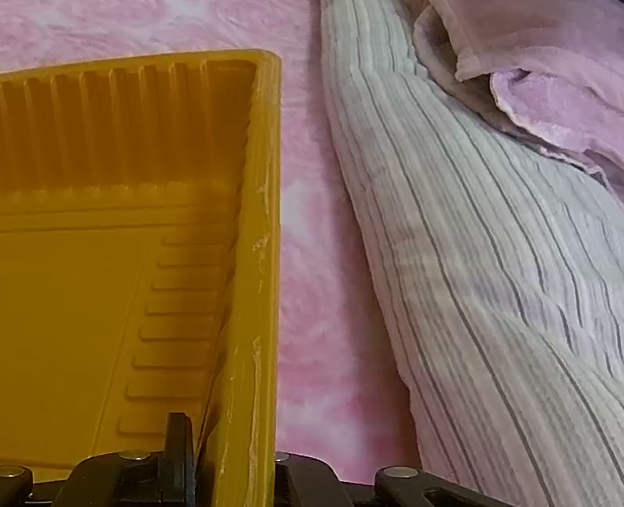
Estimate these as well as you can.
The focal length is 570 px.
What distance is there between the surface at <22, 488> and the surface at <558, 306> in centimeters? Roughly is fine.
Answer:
25
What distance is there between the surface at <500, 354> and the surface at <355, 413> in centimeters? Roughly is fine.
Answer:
9
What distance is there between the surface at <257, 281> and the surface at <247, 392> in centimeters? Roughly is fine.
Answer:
3
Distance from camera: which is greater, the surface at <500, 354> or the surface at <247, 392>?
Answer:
surface at <500, 354>
